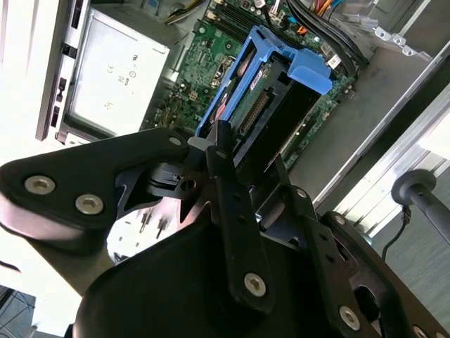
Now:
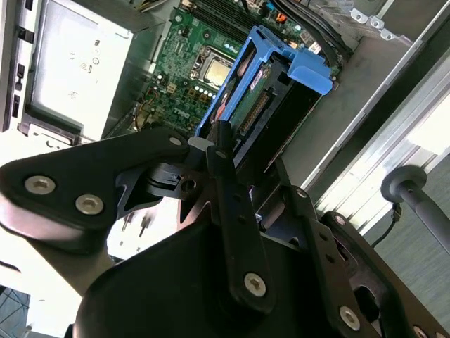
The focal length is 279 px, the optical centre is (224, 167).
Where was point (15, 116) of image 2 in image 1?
[54, 126]
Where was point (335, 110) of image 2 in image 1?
[352, 118]
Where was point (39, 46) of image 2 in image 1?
[80, 60]
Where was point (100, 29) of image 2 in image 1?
[139, 45]
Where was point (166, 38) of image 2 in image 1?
[189, 48]
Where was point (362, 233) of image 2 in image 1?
[371, 235]
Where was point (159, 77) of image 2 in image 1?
[182, 85]
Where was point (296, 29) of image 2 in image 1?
[315, 40]
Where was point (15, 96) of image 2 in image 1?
[55, 107]
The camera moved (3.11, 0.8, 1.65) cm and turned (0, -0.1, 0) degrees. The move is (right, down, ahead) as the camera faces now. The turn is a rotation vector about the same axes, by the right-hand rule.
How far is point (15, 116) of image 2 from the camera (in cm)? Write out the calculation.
Match in image 1: (54, 126)
Lens distortion: small
With the camera's turn undone = (54, 126) rotated by (0, 0.1, 0) degrees = (55, 126)
Parallax in x = 55 - 15 = 40 px
Pixels from centre = 55 - 224 = -169 px
Depth = (focal length * move right - pixels from centre * move ahead) / parallax = (279 * 3.11 - (-169) * 1.65) / 40 = (867.69 - (-278.85)) / 40 = 1146.54 / 40 = 28.7 cm
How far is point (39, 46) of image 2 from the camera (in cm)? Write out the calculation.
Match in image 1: (80, 60)
Lens distortion: small
With the camera's turn undone = (80, 60) rotated by (0, 0.1, 0) degrees = (81, 60)
Parallax in x = 81 - 39 = 42 px
Pixels from centre = 81 - 224 = -143 px
Depth = (focal length * move right - pixels from centre * move ahead) / parallax = (279 * 3.11 - (-143) * 1.65) / 42 = (867.69 - (-235.95)) / 42 = 1103.64 / 42 = 26.3 cm
